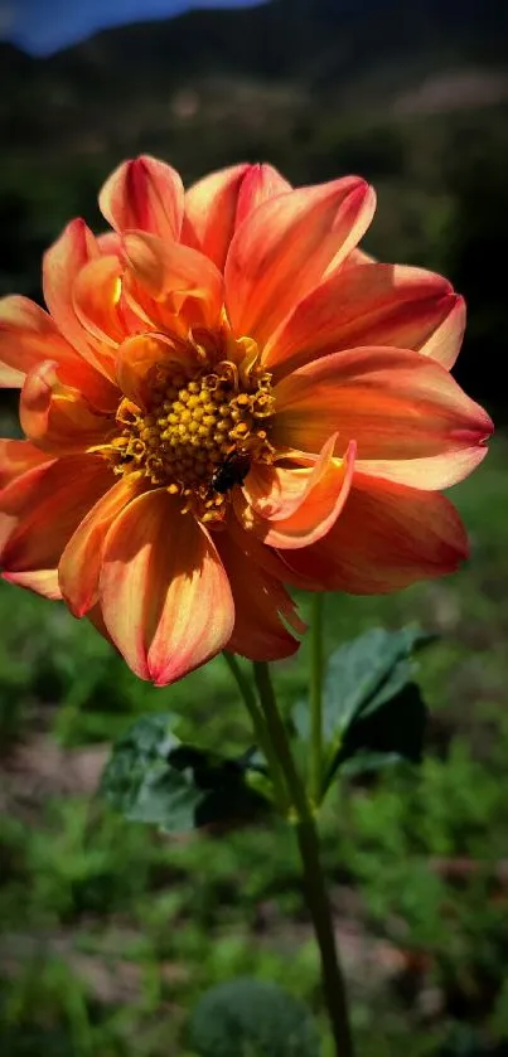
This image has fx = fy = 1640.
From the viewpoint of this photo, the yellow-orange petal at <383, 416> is 309 millimetres away.
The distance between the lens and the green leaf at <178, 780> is 378 millimetres.
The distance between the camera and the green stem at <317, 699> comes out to 359 millimetres.
